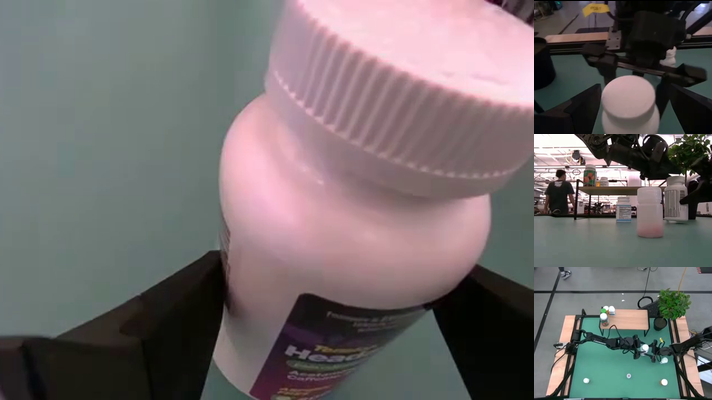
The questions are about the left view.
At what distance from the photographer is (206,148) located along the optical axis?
0.785ft

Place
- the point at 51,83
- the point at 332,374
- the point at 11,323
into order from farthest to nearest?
the point at 51,83, the point at 11,323, the point at 332,374

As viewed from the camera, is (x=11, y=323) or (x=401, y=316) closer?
(x=401, y=316)

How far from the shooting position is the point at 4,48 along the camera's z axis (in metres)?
0.283

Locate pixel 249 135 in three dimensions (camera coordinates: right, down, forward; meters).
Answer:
(-0.003, -0.013, 0.072)

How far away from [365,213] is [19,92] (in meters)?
0.273

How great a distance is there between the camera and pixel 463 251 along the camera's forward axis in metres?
0.066

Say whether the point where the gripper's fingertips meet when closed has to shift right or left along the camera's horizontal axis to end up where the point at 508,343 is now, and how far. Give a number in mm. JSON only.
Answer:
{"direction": "right", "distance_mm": 30}

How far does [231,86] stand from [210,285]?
23.7 centimetres

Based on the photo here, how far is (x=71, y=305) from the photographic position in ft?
0.515

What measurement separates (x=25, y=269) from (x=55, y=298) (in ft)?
0.070

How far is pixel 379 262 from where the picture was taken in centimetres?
6.1

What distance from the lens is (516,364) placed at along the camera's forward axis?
6.5 centimetres

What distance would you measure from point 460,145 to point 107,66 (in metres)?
0.299

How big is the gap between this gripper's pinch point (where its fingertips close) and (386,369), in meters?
0.081

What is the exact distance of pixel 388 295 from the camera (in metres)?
0.064

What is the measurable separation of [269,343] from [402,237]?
46mm

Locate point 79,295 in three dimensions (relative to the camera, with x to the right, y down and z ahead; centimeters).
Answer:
(-8.1, 4.1, 16.1)

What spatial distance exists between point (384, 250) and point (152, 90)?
0.838ft

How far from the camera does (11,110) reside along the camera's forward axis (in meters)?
0.237

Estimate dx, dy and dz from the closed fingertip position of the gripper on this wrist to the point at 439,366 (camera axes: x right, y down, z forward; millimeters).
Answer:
(62, 57, 51)

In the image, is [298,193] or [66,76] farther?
[66,76]

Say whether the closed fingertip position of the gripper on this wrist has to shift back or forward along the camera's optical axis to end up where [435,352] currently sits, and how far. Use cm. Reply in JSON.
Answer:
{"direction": "forward", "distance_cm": 5.5}

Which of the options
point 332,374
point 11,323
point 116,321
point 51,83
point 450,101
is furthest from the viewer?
point 51,83

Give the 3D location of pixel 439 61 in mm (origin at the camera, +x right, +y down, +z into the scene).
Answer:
(23, -19, 47)

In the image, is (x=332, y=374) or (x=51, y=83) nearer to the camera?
(x=332, y=374)

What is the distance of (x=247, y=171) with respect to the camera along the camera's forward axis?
2.72 inches
